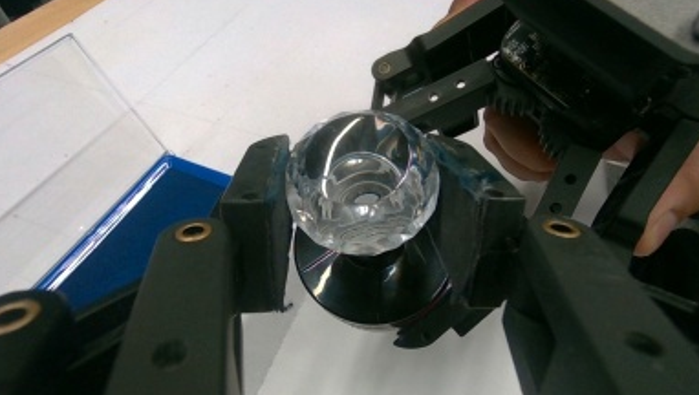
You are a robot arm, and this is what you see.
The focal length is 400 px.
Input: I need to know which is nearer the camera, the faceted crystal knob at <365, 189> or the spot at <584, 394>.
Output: The spot at <584, 394>.
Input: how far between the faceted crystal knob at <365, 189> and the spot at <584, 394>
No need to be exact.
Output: 6 centimetres.
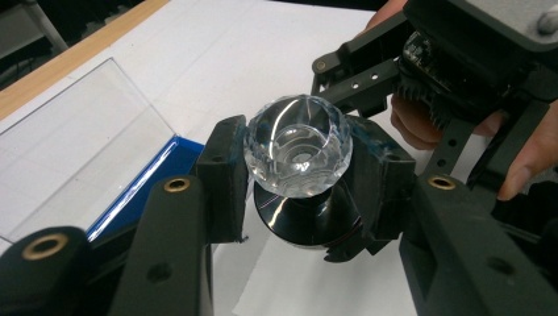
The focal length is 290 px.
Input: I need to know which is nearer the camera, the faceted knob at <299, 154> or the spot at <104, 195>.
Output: The faceted knob at <299, 154>.
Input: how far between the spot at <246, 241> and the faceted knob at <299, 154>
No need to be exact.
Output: 14 centimetres.
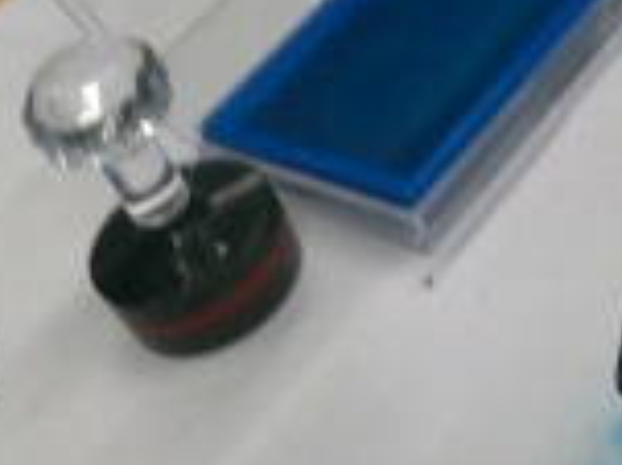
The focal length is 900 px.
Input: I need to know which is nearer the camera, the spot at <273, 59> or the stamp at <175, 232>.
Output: The stamp at <175, 232>.
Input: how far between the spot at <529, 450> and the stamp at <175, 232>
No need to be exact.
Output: 10 centimetres.
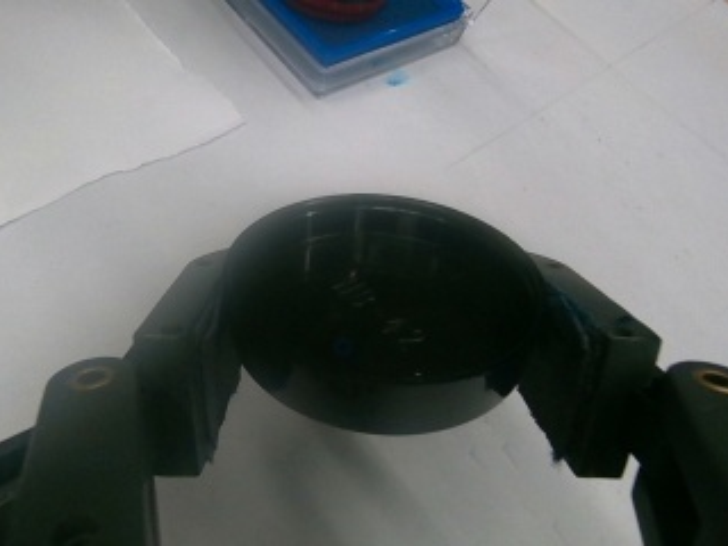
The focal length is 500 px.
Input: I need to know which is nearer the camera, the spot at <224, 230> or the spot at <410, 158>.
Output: The spot at <224, 230>.
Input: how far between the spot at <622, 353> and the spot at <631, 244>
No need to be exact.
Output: 15 centimetres.
